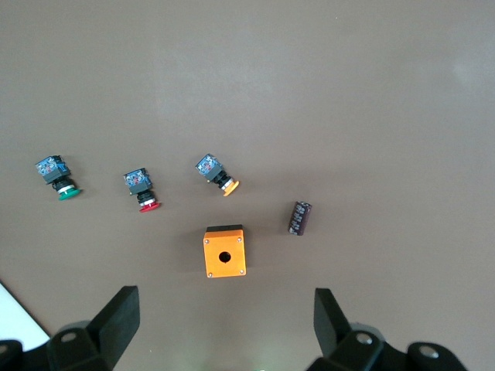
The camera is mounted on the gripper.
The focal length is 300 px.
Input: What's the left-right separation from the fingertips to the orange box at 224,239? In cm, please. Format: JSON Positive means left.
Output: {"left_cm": 3.0}
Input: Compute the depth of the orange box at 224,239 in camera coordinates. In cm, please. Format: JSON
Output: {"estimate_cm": 53.3}
